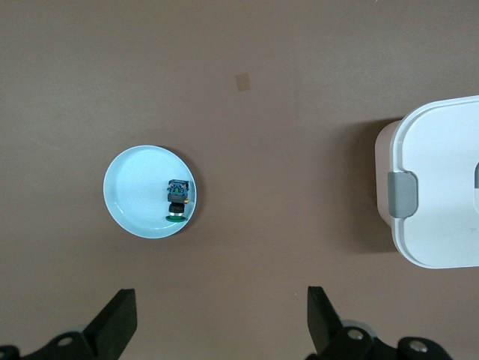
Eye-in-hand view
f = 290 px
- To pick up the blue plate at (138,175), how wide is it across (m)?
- 0.181 m.
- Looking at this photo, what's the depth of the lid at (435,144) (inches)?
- 14.9 in.
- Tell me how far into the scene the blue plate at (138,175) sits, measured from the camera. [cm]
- 57.0 cm.
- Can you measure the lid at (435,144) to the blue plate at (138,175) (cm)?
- 49.8 cm.
